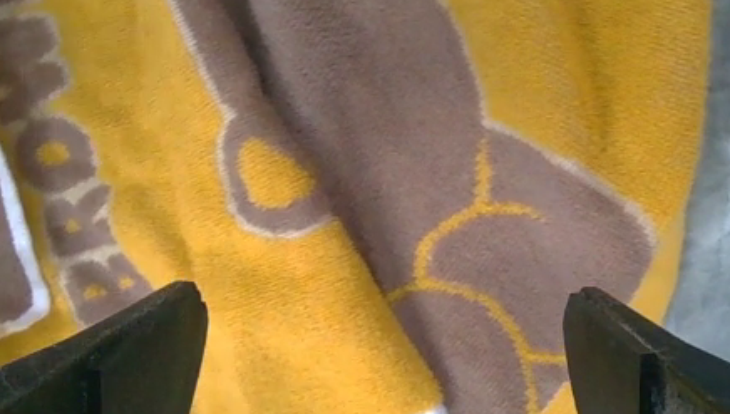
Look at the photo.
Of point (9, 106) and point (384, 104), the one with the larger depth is point (9, 106).
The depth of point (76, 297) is 26.1 centimeters.
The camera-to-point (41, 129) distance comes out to 25.4 centimeters.
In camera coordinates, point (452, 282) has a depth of 21.7 centimeters.
